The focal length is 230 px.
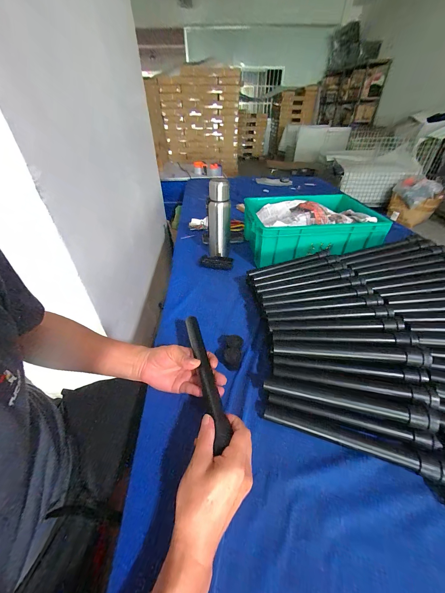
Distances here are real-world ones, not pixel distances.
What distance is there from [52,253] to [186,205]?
0.94 m

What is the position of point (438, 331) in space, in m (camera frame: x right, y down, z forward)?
(0.391, 0.063, 0.414)

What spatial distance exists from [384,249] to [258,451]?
60.6 cm

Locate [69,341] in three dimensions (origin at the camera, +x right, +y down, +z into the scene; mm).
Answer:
(-265, 78, 397)

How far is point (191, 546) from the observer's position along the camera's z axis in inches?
8.76

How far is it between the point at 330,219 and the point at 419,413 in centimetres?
57.2

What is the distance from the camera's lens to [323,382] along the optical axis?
0.39 m

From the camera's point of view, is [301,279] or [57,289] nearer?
[301,279]

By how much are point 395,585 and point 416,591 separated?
1.9cm

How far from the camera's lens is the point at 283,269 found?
615mm

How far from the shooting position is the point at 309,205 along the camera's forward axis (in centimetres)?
79.7

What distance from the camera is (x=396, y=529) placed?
27.8 cm

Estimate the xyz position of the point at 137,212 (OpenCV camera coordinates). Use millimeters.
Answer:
(-522, -519, 1406)

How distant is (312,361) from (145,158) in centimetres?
142.4

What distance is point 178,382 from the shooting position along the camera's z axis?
403mm

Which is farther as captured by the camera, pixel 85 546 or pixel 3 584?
pixel 85 546

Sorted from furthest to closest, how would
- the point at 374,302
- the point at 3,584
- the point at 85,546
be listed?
1. the point at 374,302
2. the point at 85,546
3. the point at 3,584

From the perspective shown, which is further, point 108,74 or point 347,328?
point 108,74

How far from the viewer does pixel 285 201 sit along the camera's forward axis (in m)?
0.87

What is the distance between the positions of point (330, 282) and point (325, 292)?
0.04 m

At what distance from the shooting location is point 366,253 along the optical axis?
0.63 m

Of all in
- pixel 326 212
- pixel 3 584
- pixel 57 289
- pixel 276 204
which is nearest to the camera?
pixel 3 584

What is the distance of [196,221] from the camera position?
3.321 ft
